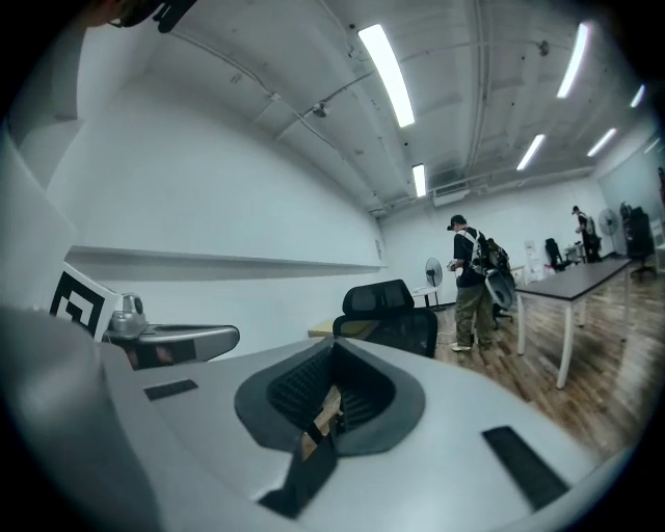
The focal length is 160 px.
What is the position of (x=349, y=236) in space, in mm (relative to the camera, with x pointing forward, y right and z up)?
(2732, 280, 473)

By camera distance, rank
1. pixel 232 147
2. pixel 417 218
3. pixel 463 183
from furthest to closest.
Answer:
pixel 417 218, pixel 463 183, pixel 232 147

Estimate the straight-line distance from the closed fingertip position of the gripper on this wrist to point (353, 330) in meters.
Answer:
0.736

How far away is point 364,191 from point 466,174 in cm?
270.6

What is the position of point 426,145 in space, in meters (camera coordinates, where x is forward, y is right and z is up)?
(2.273, 1.737, 2.198)

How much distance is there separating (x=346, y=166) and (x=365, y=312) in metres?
2.555

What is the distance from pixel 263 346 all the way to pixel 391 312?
1081mm

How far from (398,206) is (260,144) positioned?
12.149 ft

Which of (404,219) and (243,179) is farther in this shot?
(404,219)

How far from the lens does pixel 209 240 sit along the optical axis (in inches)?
35.51

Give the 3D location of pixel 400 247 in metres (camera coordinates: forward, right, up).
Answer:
(4.337, 1.941, 0.445)

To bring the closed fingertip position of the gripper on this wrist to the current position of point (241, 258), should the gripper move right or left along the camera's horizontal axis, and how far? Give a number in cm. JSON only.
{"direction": "left", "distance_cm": 70.4}

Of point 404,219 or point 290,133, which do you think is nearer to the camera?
point 290,133

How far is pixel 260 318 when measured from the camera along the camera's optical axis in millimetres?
1208

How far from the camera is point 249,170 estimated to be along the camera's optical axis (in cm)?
126.4

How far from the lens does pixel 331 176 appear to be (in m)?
2.622

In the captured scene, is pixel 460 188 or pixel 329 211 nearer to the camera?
pixel 329 211

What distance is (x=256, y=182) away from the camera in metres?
1.307

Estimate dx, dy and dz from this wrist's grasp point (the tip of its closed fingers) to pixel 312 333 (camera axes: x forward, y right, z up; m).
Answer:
(1.473, -0.223, -0.694)

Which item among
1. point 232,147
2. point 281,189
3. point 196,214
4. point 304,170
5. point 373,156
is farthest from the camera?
point 373,156

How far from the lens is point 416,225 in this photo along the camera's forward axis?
4107 mm

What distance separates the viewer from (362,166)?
2697mm

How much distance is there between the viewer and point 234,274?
1.117m

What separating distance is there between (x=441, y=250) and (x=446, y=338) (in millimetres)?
2498

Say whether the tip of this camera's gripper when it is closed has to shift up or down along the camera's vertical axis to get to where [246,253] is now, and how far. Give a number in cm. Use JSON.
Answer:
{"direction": "up", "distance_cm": 13.2}

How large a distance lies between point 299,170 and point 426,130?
88.35 inches

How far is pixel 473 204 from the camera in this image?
3219 millimetres
